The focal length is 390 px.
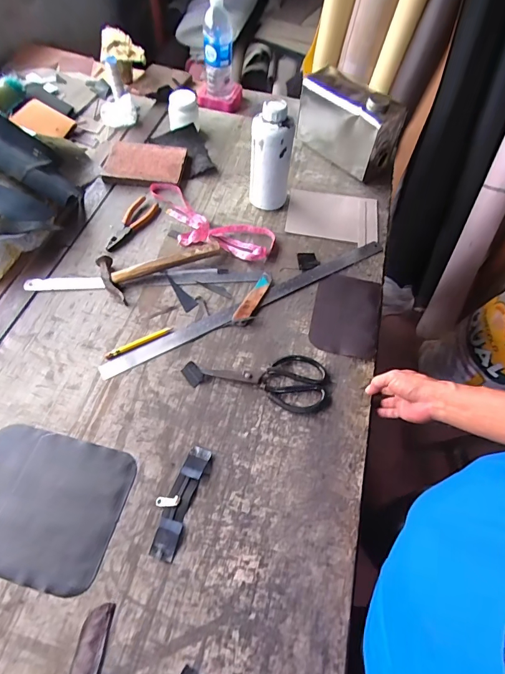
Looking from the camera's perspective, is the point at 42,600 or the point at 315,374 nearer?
the point at 42,600

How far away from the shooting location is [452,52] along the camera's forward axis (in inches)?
48.16

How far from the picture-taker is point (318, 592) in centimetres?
50.8

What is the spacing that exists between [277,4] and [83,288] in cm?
200.0

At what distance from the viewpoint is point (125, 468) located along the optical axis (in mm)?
581

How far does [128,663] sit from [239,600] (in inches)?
5.75

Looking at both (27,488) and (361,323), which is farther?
(361,323)

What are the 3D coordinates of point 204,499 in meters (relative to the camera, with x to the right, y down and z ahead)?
(-0.070, 0.237, 0.563)

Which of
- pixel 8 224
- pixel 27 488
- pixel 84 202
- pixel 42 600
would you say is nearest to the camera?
pixel 42 600

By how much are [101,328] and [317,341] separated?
403 mm

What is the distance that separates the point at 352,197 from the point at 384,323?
1.012 m

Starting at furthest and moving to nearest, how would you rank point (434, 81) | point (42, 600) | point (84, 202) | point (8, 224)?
1. point (434, 81)
2. point (84, 202)
3. point (8, 224)
4. point (42, 600)

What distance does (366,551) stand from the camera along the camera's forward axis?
81.6 cm

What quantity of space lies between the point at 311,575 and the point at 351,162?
0.952 m

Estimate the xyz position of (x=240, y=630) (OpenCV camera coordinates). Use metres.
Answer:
(-0.015, 0.368, 0.484)

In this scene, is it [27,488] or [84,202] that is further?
[84,202]

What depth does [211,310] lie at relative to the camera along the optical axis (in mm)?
755

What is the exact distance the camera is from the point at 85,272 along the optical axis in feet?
2.601

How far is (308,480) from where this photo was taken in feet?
1.928

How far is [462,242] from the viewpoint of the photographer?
1.604 metres

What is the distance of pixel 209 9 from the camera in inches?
41.26

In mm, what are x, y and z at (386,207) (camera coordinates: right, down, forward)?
(329, -319, 959)

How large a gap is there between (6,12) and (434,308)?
2.028 metres
